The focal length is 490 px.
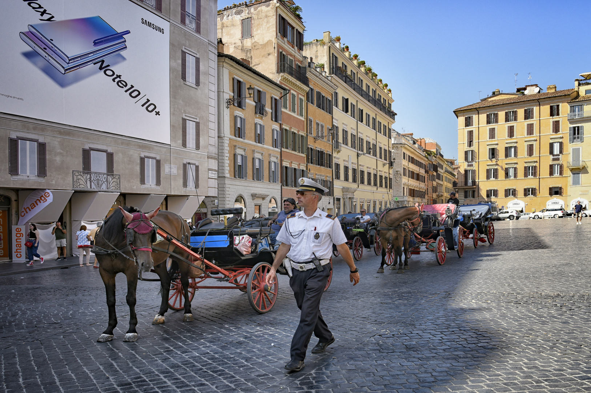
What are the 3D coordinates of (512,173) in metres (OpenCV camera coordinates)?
(31.23, -3.38, 70.69)

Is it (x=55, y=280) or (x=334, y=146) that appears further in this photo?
(x=334, y=146)

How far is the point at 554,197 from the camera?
67812 mm

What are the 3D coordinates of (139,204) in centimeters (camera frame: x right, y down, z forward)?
(-805, 42, 2525)

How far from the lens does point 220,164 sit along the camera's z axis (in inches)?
1182

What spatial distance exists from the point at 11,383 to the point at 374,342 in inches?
150

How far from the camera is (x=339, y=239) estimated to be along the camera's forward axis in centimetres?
502

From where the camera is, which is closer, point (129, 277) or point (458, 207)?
point (129, 277)

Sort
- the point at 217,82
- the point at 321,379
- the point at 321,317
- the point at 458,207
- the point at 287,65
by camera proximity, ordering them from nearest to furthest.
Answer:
the point at 321,379, the point at 321,317, the point at 458,207, the point at 217,82, the point at 287,65

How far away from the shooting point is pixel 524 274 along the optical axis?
1148cm

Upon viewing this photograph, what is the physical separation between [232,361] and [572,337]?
3.98m

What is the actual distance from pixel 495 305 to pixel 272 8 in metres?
32.8

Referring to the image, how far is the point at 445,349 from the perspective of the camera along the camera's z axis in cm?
546

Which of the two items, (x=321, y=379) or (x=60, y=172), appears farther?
(x=60, y=172)

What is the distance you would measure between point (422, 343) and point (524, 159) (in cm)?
7157

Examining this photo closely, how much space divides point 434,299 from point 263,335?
3.64 meters

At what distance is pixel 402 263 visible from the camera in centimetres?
1422

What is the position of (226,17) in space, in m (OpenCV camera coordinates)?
(-5.58, -14.42, 39.53)

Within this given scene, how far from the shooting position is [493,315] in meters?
7.12

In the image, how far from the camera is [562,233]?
86.4 feet

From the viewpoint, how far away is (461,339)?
19.3 ft

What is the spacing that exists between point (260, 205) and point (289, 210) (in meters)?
24.3

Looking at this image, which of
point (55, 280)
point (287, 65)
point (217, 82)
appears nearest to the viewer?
point (55, 280)
